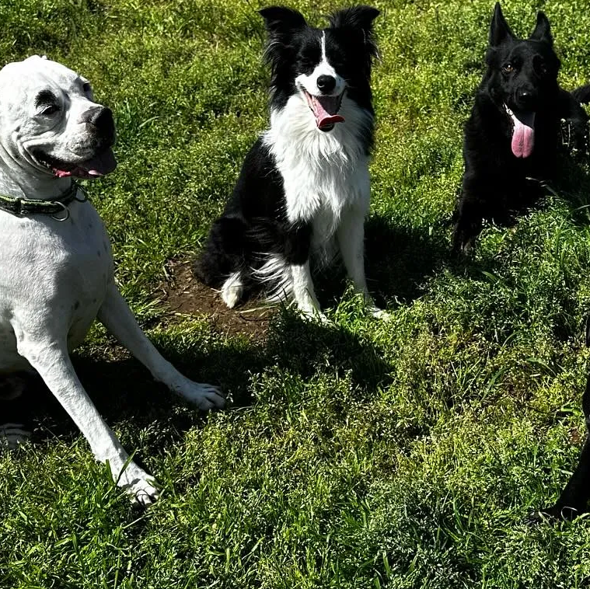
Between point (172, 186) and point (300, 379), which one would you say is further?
point (172, 186)

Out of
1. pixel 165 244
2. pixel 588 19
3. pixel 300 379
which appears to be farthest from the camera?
pixel 588 19

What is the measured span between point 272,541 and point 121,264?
208cm

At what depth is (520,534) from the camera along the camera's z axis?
10.0 ft

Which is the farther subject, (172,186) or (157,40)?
(157,40)

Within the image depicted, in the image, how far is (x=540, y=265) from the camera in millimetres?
4072

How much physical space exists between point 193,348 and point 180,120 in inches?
86.0

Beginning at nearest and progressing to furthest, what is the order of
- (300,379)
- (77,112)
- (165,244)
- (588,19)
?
1. (77,112)
2. (300,379)
3. (165,244)
4. (588,19)

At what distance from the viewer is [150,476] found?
11.6 ft

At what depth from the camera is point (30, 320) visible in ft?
10.7

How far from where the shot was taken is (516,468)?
327 cm

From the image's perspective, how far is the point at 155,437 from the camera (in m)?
3.68

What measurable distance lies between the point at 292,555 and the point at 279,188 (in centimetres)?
177

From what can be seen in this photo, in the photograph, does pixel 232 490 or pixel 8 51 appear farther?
pixel 8 51

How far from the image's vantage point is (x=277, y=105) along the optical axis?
4088mm

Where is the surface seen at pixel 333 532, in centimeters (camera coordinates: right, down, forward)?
(14, 88, 317)

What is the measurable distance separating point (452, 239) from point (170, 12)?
353 cm

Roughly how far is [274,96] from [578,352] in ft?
6.12

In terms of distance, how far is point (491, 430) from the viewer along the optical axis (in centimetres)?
354

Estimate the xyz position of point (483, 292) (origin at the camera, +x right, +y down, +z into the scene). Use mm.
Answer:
(900, -9, 4020)

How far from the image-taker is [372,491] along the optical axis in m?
3.31

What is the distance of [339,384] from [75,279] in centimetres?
121

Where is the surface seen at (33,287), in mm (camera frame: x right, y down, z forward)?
(-929, -27, 3220)
